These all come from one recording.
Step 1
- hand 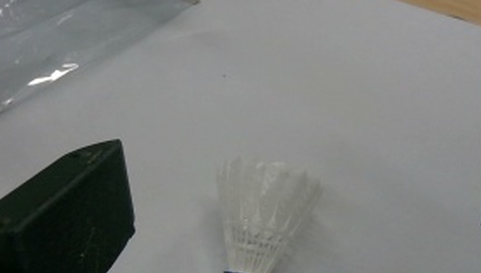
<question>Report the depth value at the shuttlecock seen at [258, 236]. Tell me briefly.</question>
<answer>18.5 centimeters.</answer>
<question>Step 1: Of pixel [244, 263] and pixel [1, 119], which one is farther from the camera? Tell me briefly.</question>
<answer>Pixel [1, 119] is the farther one.</answer>
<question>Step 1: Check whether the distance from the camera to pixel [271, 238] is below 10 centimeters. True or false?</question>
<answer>False.</answer>
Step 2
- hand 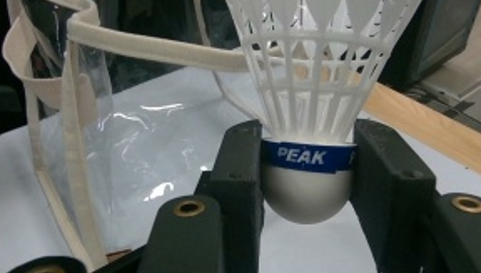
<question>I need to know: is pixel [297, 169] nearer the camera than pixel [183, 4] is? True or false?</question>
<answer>True.</answer>
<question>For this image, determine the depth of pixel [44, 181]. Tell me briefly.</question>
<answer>Around 40.1 centimeters.</answer>
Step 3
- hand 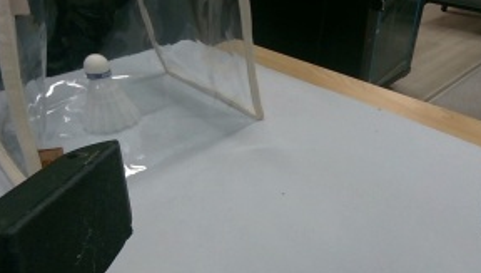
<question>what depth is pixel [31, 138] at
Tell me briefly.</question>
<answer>Looks like 29.0 centimeters.</answer>
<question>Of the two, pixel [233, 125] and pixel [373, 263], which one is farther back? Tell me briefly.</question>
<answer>Pixel [233, 125] sits farther back.</answer>
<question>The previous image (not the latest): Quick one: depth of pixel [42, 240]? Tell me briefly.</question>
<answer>The depth is 35.0 centimeters.</answer>
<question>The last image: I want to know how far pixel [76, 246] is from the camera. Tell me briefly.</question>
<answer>Close to 7.1 centimeters.</answer>
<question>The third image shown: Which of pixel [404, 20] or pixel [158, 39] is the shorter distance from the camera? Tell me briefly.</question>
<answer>Pixel [158, 39], it seems.</answer>
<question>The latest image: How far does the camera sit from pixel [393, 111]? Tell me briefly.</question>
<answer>Somewhere near 48.0 centimeters.</answer>
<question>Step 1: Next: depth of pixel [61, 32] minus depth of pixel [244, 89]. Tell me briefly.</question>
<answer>It's 8.9 centimeters deeper.</answer>
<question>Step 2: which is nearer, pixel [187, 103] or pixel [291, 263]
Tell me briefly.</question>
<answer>Should be pixel [291, 263].</answer>
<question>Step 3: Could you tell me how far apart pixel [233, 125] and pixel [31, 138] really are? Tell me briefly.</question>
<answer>Estimated: 20.6 centimeters.</answer>
